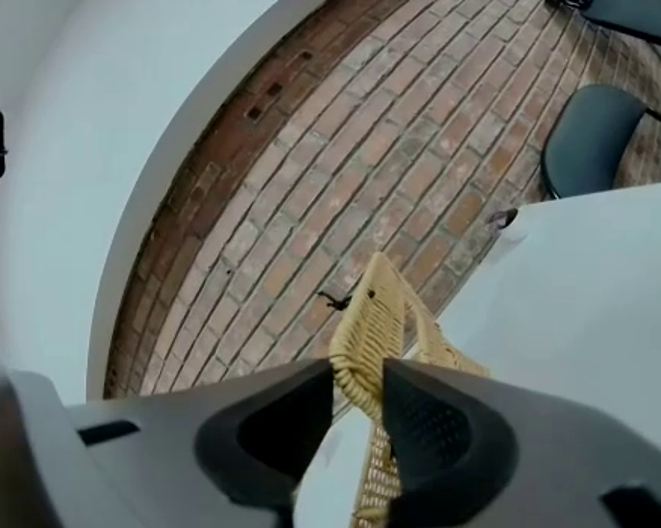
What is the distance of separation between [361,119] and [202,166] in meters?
0.394

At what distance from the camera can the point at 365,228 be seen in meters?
0.458

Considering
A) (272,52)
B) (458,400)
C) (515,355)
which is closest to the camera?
(458,400)

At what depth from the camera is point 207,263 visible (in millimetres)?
532

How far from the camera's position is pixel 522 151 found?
1.221 feet

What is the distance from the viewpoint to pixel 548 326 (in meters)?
0.190

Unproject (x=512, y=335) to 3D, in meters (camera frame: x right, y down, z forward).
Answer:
(0.233, 0.099, 0.237)

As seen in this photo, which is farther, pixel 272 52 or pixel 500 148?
pixel 272 52

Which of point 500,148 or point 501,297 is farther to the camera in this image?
point 500,148

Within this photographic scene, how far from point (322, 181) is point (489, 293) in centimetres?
38.9

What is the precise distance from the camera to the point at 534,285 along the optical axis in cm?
24.3

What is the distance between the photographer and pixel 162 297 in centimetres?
57.5

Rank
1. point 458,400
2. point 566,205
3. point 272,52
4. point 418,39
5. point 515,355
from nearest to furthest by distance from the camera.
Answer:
point 458,400, point 515,355, point 566,205, point 418,39, point 272,52

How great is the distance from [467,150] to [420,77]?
201 mm

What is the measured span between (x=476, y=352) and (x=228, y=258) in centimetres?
52.7

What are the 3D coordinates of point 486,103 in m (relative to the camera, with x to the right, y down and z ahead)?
(0.348, -0.365, 0.372)

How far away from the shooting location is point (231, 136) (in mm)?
482

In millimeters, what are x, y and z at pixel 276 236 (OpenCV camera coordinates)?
(-117, -60, 493)

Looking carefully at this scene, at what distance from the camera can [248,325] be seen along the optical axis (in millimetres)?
533

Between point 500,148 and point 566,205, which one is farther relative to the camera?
point 500,148

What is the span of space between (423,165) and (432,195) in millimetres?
67

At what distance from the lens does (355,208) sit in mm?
456

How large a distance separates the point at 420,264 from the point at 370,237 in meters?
0.119
